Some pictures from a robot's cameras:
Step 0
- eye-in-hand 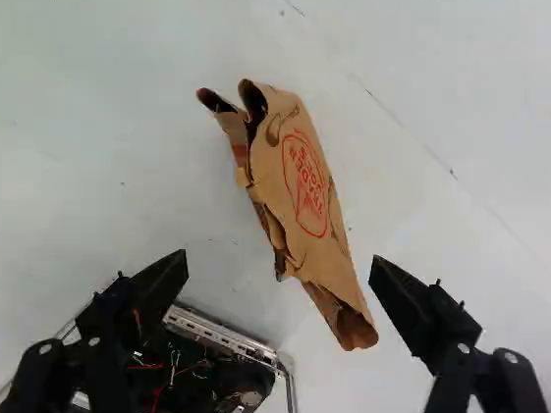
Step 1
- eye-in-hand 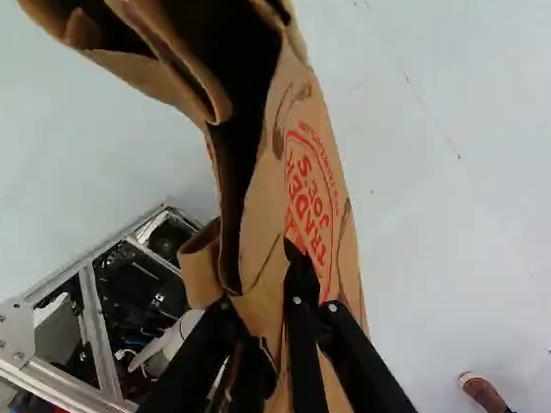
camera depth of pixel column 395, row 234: 78.7cm.
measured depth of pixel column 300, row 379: 9.0cm.
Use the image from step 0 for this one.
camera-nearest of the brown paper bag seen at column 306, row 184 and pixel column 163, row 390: The brown paper bag seen at column 306, row 184.
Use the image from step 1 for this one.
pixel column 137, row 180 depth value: 71.1cm.
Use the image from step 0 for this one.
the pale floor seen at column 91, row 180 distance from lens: 55.9cm.
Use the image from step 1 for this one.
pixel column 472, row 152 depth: 71.8cm.
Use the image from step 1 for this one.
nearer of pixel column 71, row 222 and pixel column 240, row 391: Pixel column 240, row 391.
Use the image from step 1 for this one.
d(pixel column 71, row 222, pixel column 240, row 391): 91.1cm.
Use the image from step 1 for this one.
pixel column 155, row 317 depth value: 45.6cm.
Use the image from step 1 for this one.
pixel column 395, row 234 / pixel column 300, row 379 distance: 80.1cm.
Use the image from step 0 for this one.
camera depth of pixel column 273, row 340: 72.1cm.
